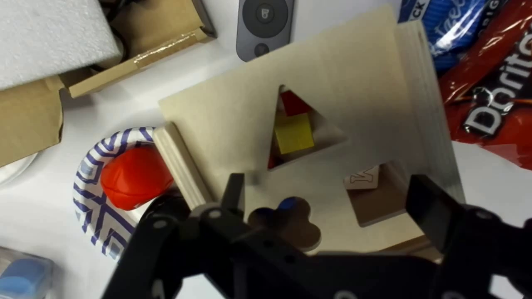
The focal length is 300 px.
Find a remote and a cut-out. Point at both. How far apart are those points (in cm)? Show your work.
Remote: at (264, 15), depth: about 26.5 cm
Cut-out: at (305, 133), depth: about 25.6 cm
Difference in the image plane: about 10.9 cm
Depth difference = 26.5 - 25.6 = 0.9 cm
Total distance = sqrt(difference in the image plane^2 + depth difference^2) = sqrt(10.9^2 + 0.9^2) = 10.9 cm
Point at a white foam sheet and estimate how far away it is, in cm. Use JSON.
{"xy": [56, 35], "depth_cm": 21.7}
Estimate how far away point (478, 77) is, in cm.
21.2
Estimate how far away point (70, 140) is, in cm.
30.6
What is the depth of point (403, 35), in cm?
14.8
